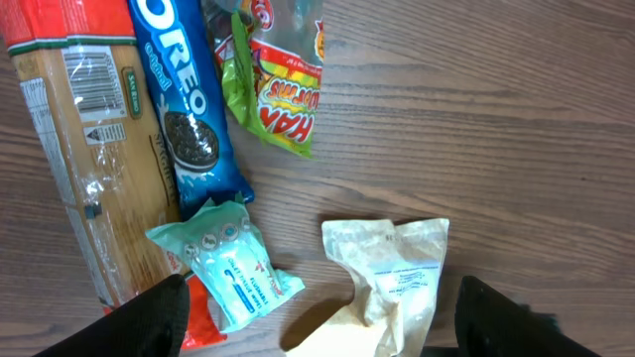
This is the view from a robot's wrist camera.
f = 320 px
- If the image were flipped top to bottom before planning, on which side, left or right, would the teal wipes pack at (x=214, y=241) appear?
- left
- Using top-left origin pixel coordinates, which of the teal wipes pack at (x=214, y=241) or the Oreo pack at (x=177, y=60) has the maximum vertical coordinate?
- the teal wipes pack
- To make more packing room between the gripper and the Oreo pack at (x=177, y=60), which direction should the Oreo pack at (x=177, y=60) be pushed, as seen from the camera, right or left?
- left
